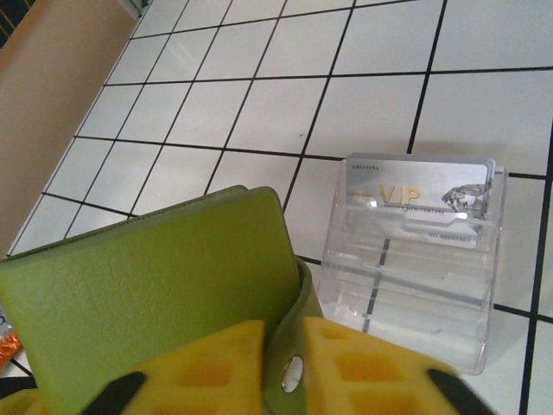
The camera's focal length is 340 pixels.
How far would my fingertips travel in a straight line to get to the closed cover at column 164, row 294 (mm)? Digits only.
34
